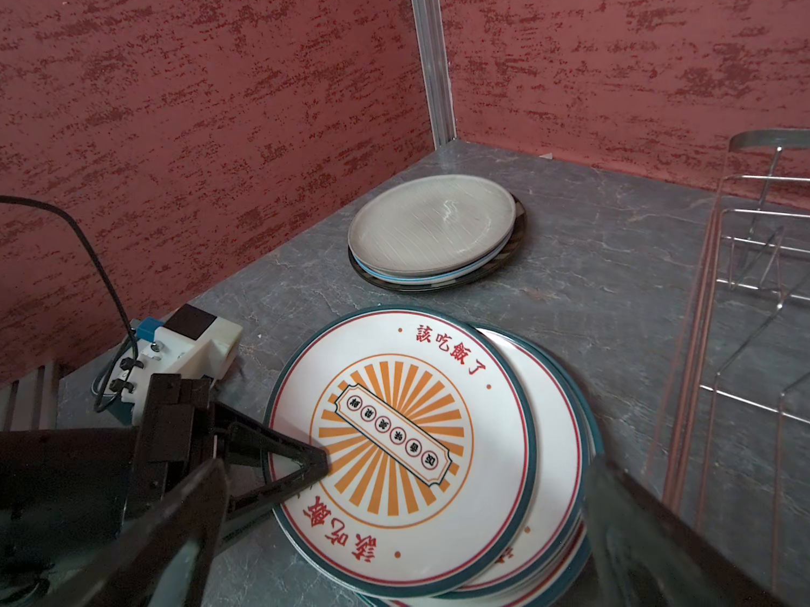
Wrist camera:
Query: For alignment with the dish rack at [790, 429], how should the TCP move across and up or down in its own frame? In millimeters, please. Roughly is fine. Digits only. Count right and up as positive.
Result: (259, -106)
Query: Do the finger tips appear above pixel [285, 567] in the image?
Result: yes
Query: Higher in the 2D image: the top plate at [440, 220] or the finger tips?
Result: the top plate at [440, 220]
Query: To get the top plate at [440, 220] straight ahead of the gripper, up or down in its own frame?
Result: down
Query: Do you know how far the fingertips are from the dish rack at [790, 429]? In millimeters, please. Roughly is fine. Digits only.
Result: 299
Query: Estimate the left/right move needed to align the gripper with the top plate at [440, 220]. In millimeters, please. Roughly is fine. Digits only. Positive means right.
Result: 58
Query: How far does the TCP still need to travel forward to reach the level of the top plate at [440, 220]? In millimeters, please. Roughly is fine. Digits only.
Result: 386
